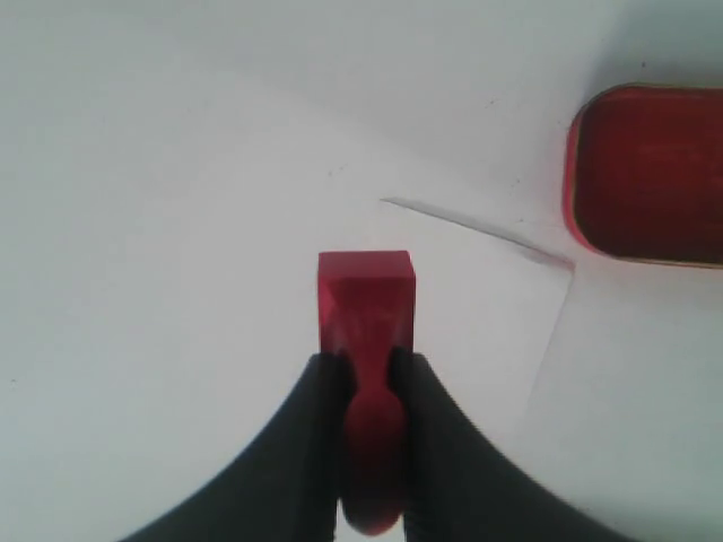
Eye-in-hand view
### I'd like the distance from the camera to the red stamp at pixel (365, 289). Give it in meters. Leave out the unit.
0.114

### Tell me the distance from the viewpoint to point (394, 430). Give it in meters. Leave out the unit.
0.094

### How much distance lies between the red stamp at pixel (365, 289) and point (29, 349), point to point? Give it in meters. Leave out the unit.
0.294

### What is the distance between the camera and point (29, 349)? Give it in meters. Leave out the unit.
0.329

### I'd like the distance from the camera to point (434, 33). Give it in meters. Leave out the unit.
0.293

